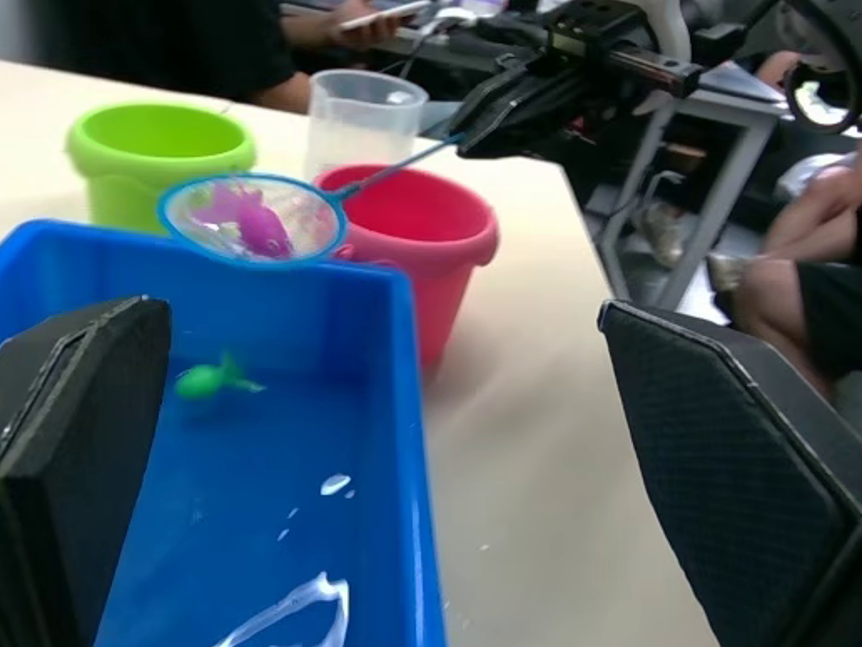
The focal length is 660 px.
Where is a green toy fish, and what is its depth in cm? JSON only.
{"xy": [204, 380], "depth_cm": 31.1}
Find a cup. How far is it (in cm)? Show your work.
Location: (152, 163)
Endpoints: (77, 168), (249, 168)
Apparent size = 249 - 77 = 172 px
Actual size ≈ 9.4 cm
Distance from the camera = focal length × actual size / apparent size = 660 × 9.4 / 172 = 36.1 cm
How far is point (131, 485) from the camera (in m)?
0.082
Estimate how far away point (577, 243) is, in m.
0.585
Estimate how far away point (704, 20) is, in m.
0.324
